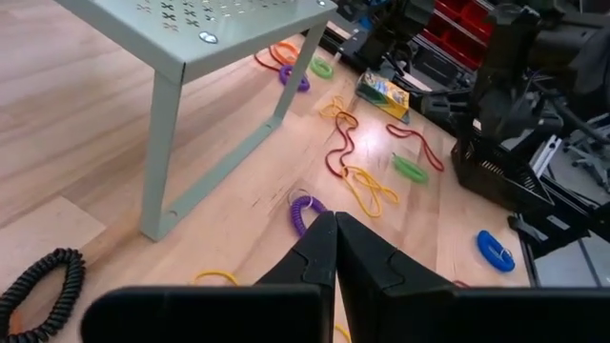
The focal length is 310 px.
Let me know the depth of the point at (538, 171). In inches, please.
21.9in, roughly.
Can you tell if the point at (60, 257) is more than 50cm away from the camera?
no
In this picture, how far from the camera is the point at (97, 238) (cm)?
Depth: 21.3cm.
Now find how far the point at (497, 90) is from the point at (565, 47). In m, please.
Just about 0.086m.
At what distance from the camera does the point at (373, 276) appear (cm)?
The camera is 6.2cm from the point at (373, 276).
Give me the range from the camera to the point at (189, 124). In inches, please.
Maybe 12.8in.
